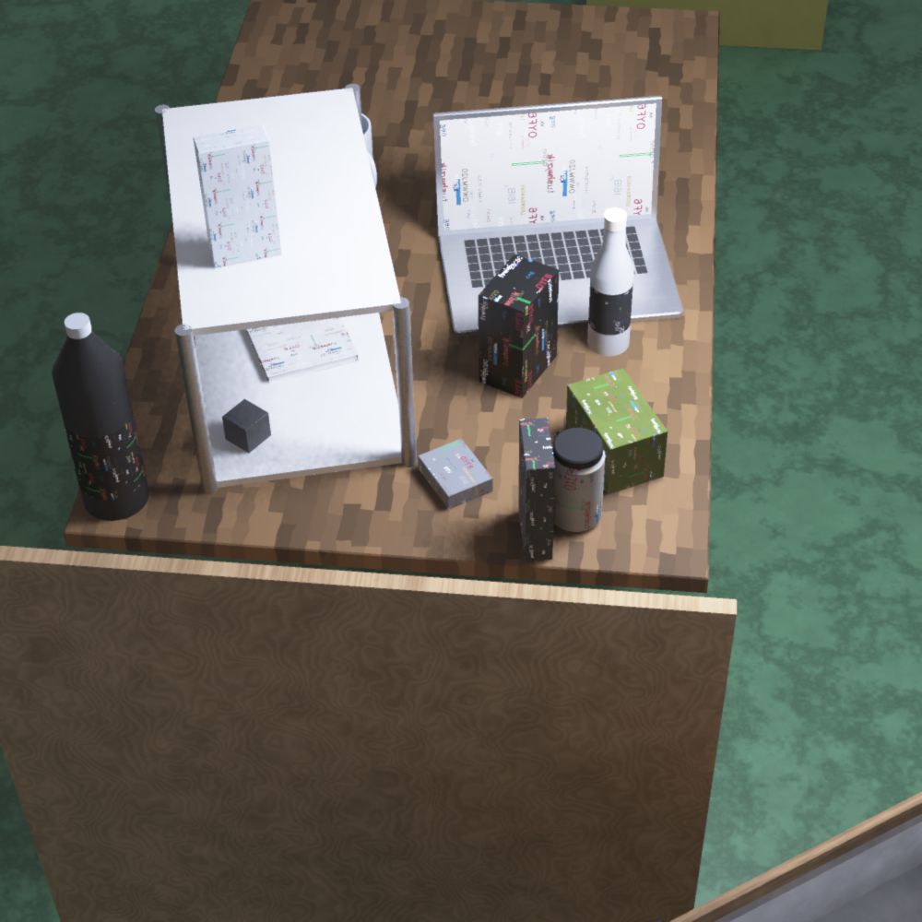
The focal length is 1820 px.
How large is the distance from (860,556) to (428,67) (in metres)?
1.130

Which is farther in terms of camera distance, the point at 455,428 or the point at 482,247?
the point at 482,247

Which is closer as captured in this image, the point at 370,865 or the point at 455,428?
the point at 370,865

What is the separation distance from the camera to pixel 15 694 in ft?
7.012

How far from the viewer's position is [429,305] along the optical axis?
2.678 meters

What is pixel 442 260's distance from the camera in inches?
107.99

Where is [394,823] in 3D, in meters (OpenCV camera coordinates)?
(-0.083, 0.449, 2.247)

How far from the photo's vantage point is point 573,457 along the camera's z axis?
2270 mm

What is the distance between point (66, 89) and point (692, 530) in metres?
2.402

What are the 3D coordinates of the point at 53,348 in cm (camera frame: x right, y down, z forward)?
(-80.5, -22.3, 358.2)

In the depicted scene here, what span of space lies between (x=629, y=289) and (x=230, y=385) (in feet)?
1.883

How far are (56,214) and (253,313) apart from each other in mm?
1778

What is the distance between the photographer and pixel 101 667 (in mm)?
2079

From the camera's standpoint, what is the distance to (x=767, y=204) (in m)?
3.862

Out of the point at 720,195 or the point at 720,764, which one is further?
the point at 720,195

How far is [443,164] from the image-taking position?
269.4 centimetres

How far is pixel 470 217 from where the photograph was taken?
275.7cm
